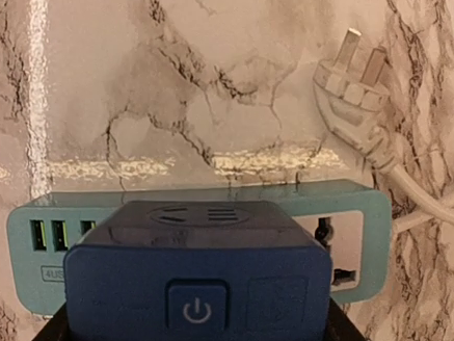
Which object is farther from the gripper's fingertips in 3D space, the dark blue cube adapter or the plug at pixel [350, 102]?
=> The plug.
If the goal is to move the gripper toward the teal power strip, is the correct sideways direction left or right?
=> Left.
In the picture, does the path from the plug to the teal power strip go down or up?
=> Down.
